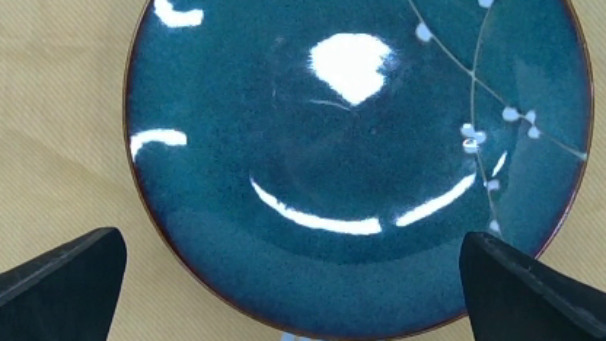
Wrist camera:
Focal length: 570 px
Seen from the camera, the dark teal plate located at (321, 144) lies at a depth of 11.0 inches.
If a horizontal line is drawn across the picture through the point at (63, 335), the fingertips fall above it.
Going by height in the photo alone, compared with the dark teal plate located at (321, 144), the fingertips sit lower.
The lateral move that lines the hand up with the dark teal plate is 0.3 inches right.
